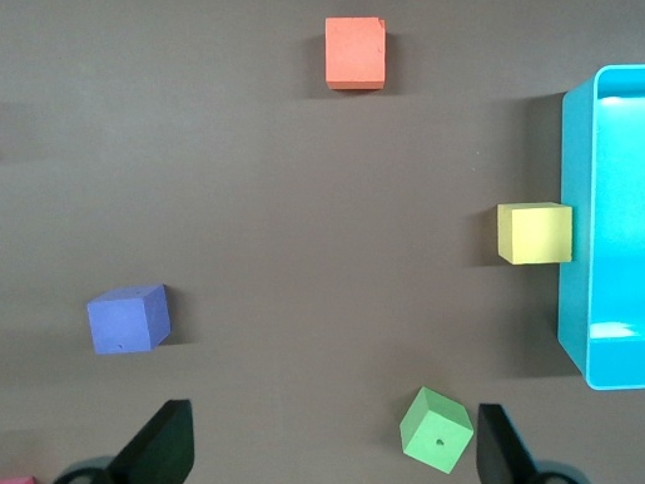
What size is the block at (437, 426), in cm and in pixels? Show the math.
True size: about 8.0 cm
Endpoints: (420, 461), (451, 400)
Apparent size = sqrt((451 - 420)^2 + (461 - 400)^2) = 68 px
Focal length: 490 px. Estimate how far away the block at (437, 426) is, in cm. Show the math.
Depth = focal length * true size / apparent size = 490 * 8.0 / 68 = 57.6 cm
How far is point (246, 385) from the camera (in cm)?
59.7
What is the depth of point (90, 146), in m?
0.550
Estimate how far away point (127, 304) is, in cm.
51.8
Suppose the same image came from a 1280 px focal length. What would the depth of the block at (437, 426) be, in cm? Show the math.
Depth = focal length * true size / apparent size = 1280 * 8.0 / 68 = 150.6 cm
